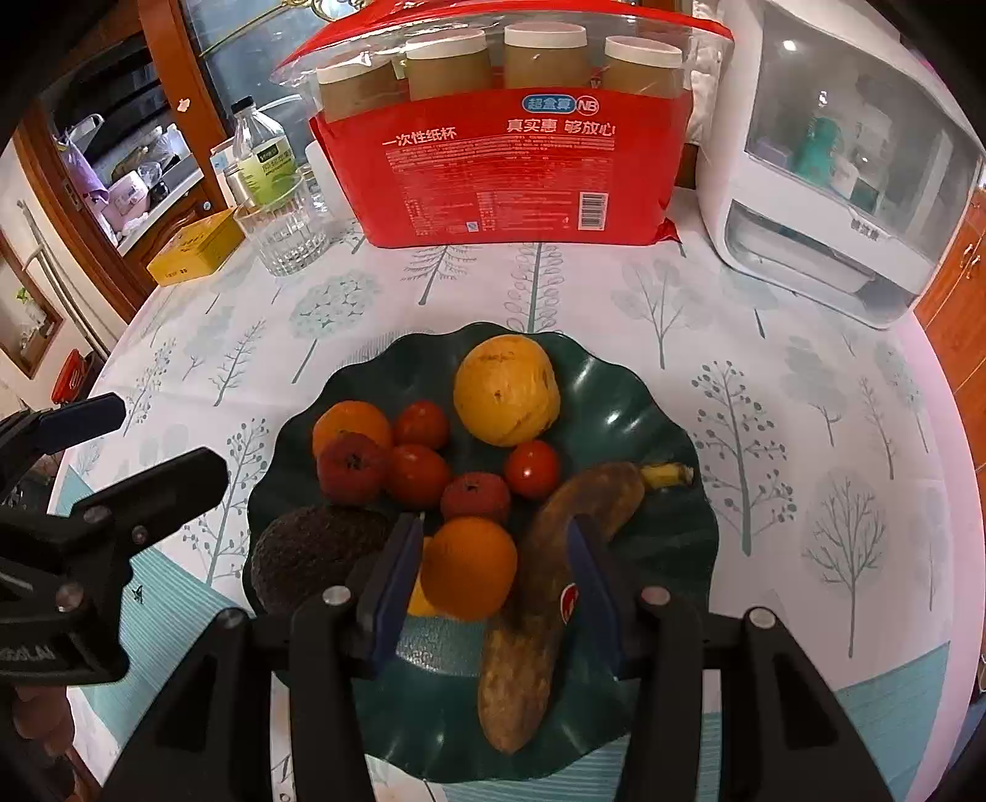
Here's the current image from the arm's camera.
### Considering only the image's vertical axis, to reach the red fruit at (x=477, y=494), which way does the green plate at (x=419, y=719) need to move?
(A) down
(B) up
B

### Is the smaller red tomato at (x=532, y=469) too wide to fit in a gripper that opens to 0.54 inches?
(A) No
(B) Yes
B

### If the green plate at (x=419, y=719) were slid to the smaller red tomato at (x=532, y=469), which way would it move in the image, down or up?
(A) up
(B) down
A

